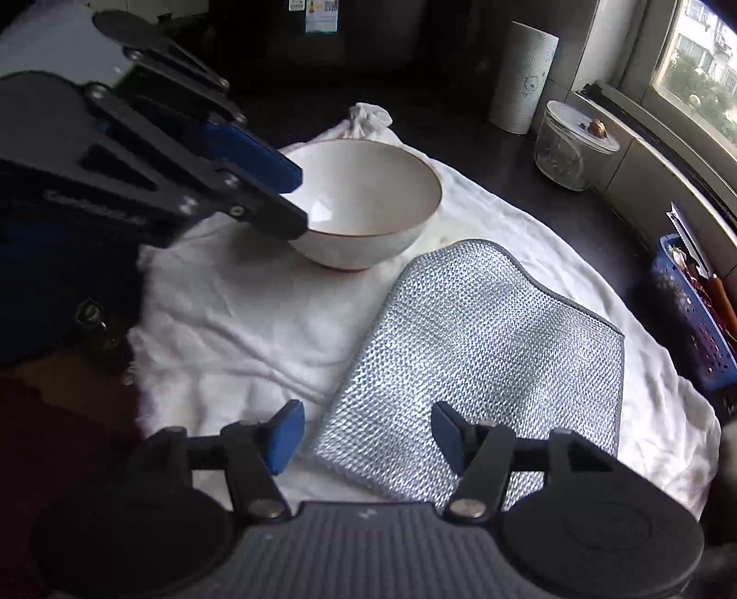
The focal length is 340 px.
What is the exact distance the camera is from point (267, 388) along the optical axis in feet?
0.62

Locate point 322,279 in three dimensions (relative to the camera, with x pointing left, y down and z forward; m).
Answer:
(0.031, -0.031, 0.234)

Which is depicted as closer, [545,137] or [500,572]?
[500,572]

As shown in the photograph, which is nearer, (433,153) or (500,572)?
(500,572)

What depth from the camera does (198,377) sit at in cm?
18.9

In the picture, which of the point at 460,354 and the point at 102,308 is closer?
the point at 460,354

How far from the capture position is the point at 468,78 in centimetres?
46.0

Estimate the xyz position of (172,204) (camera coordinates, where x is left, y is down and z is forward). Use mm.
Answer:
(57, -36, 85)

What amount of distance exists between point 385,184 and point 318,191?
0.168 feet

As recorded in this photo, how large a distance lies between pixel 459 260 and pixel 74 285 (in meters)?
1.01

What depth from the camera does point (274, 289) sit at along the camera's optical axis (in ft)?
0.75

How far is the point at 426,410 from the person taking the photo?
188 mm

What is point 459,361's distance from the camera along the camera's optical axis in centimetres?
20.6

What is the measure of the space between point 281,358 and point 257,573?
0.17m

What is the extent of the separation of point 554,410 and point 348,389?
0.13m

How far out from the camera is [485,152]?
372 mm

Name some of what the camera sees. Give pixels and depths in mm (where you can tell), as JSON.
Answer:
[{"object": "silver mesh scouring cloth", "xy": [475, 350]}, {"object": "white towel", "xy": [240, 318], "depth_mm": 213}]

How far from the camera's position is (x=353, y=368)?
7.82 inches
